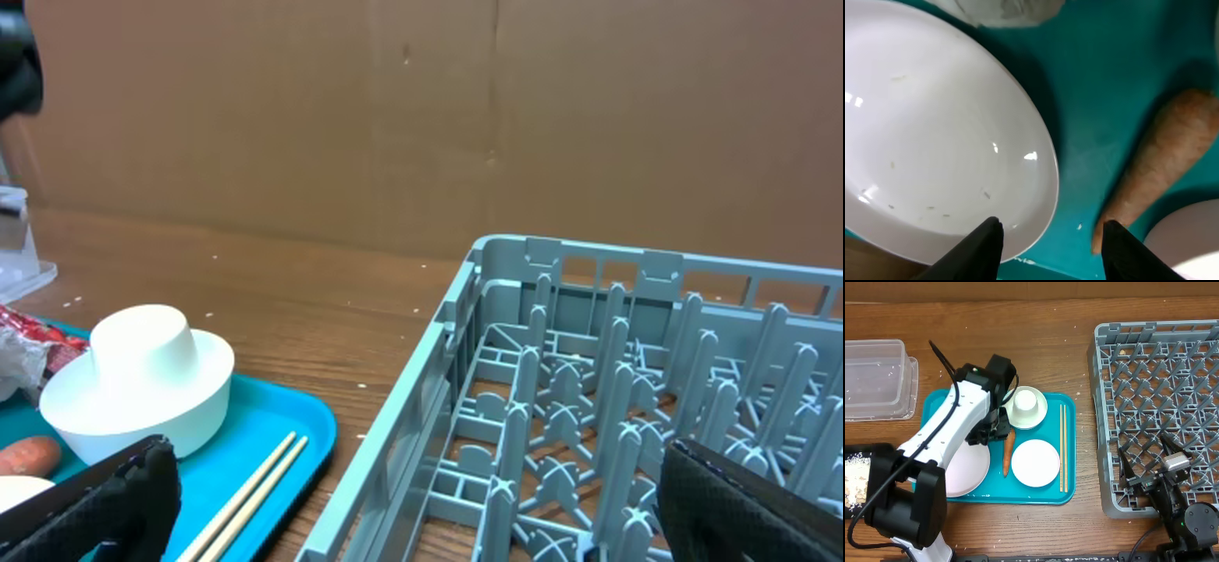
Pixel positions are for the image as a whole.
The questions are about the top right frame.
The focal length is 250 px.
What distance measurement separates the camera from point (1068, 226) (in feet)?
0.621

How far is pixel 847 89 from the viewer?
0.163m

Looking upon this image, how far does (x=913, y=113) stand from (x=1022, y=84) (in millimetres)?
71

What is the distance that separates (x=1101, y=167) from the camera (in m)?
0.159

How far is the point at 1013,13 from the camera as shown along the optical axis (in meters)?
0.126

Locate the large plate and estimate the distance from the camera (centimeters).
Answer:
(912,133), 17.0 centimeters

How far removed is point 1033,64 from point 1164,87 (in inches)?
2.79

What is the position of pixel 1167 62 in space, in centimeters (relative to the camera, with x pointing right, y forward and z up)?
(6.9, 12.3, 3.9)

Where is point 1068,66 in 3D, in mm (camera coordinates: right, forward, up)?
(20, 135, 40)

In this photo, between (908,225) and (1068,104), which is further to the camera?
(908,225)

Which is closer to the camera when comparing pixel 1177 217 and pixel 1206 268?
pixel 1177 217

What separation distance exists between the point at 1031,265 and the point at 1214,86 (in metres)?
0.194

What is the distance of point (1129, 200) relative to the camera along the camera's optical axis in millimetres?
141

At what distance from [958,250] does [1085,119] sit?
4.02 inches

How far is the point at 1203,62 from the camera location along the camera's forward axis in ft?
0.389

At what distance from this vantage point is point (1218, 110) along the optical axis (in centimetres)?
11.1

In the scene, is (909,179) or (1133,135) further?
(909,179)

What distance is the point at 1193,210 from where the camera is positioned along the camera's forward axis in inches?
5.81

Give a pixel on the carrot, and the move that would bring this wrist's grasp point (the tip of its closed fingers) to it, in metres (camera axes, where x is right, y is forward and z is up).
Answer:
(1157, 163), offset (0.056, 0.027, 0.023)
